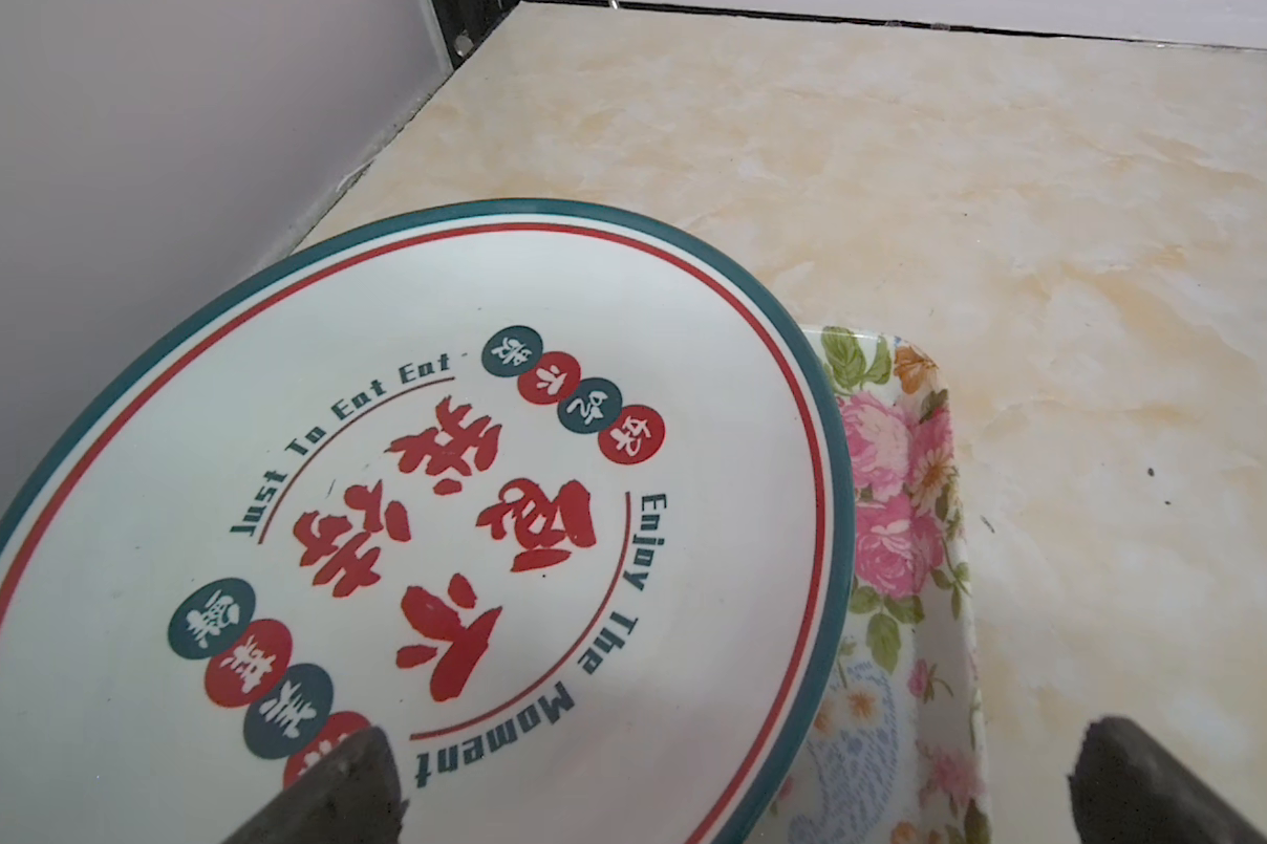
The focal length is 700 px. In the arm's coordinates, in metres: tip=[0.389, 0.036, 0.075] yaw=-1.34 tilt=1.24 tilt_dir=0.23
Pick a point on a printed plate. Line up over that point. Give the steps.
Printed plate: at (673, 377)
Spot straight below the gripper: (733, 828)
Error right in the image: about -0.015 m
Error up in the image: about 0.104 m
Image right, in the arm's axes = (cos(yaw), sin(yaw)) = (cos(-1.34), sin(-1.34)) = (0.229, -0.973)
Image up, in the arm's axes = (-sin(yaw), cos(yaw)) = (0.973, 0.229)
Move = error right * image right + error up * image up = -0.015 * (0.229, -0.973) + 0.104 * (0.973, 0.229) = (0.098, 0.038) m
Target = tip + move = (0.389, 0.036) + (0.098, 0.038) = (0.487, 0.074) m
Distance to move = sqrt(0.098^2 + 0.038^2) = 0.105 m
Lined up to begin with (within 0.02 m)? 0.105 >= 0.02, so no
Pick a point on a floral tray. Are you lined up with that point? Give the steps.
Floral tray: at (922, 467)
Spot straight below the gripper: (733, 828)
Error right in the image: about 0.052 m
Error up in the image: about 0.084 m
Image right, in the arm's axes = (cos(yaw), sin(yaw)) = (cos(-1.34), sin(-1.34)) = (0.229, -0.973)
Image up, in the arm's axes = (-sin(yaw), cos(yaw)) = (0.973, 0.229)
Move = error right * image right + error up * image up = 0.052 * (0.229, -0.973) + 0.084 * (0.973, 0.229) = (0.094, -0.031) m
Target = tip + move = (0.389, 0.036) + (0.094, -0.031) = (0.483, 0.005) m
Distance to move = sqrt(0.094^2 + (-0.031)^2) = 0.099 m
Lined up (within 0.02 m)? 0.099 >= 0.02, so no
